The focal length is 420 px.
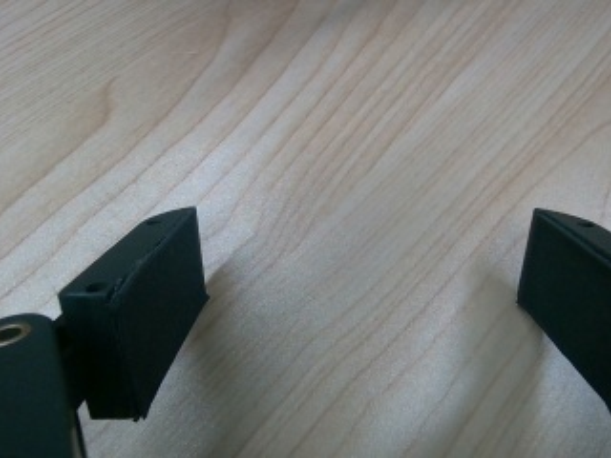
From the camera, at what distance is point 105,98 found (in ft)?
0.443

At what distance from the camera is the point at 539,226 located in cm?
8.3

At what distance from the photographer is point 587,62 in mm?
134

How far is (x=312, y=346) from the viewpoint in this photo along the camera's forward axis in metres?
0.097

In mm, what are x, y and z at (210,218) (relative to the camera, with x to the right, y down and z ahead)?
(-25, -3, 114)

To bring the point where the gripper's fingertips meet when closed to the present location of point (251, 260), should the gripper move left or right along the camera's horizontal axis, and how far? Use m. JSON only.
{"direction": "left", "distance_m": 0.030}

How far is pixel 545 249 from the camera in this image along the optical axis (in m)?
0.082

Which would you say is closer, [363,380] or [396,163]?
[363,380]

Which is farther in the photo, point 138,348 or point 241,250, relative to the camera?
point 241,250

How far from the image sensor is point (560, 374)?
9.1 cm

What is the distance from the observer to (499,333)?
9.6cm

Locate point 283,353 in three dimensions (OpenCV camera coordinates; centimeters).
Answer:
(-0.5, 2.9, 9.7)

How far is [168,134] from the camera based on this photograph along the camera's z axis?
0.127m

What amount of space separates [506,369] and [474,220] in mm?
39

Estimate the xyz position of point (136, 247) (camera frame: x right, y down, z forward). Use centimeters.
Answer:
(-2.9, 0.3, 7.4)

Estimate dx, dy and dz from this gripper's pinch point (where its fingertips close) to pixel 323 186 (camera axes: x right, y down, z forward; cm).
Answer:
(-1.1, -2.0, 0.4)

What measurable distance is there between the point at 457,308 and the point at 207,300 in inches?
2.41

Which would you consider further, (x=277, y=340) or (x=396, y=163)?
(x=396, y=163)

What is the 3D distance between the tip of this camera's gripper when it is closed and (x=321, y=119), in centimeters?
4.5

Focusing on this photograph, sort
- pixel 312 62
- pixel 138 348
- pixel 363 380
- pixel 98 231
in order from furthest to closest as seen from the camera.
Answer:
pixel 312 62
pixel 98 231
pixel 363 380
pixel 138 348

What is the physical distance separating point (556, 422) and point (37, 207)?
0.463 ft

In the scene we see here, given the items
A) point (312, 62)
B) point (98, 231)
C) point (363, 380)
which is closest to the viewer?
point (363, 380)

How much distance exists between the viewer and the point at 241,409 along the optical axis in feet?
0.302

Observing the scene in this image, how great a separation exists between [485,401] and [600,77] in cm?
11.3

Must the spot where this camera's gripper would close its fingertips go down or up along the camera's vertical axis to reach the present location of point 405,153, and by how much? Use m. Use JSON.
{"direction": "up", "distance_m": 0.030}

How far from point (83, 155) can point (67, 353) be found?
81 mm

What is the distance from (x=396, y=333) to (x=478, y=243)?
0.108 ft
